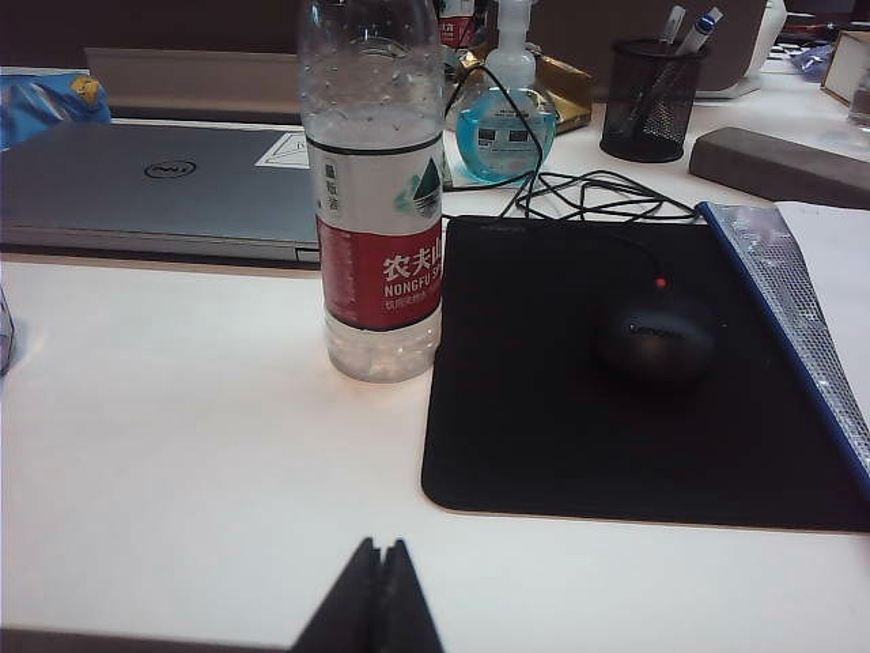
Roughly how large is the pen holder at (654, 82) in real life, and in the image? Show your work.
Real span ≈ 11.5 cm
Edges: (642, 160), (661, 44)
Span in the image = √((661 - 642)² + (160 - 44)²) = 118 px
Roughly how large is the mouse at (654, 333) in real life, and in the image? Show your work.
Real span ≈ 5.9 cm
Edges: (600, 320), (714, 349)
Span in the image = √((714 - 600)² + (349 - 320)²) = 118 px
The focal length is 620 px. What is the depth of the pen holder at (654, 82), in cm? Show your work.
Distance from the camera = focal length × real span / span in the image = 620 × 11.5 / 118 = 60.4 cm
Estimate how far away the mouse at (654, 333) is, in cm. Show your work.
Distance from the camera = focal length × real span / span in the image = 620 × 5.9 / 118 = 31.0 cm
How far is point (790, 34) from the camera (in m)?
1.152
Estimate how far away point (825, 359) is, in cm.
33.0
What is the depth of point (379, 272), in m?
0.292
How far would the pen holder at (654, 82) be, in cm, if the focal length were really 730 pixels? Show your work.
Distance from the camera = focal length × real span / span in the image = 730 × 11.5 / 118 = 71.1 cm
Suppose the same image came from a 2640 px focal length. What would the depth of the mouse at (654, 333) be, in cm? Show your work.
Distance from the camera = focal length × real span / span in the image = 2640 × 5.9 / 118 = 132.0 cm
